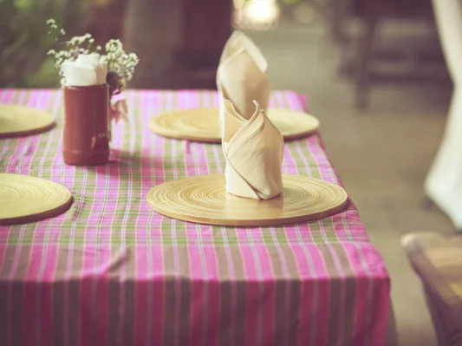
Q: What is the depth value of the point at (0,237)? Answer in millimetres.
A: approx. 1652 millimetres
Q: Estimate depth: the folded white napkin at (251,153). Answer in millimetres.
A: approx. 1795 millimetres
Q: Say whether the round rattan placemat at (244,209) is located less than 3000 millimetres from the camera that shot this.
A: yep
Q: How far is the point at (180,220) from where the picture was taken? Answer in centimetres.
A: approx. 173 centimetres
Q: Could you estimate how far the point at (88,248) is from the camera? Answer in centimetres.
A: approx. 163 centimetres
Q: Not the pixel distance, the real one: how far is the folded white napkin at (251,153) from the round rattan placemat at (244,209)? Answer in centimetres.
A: approx. 9 centimetres
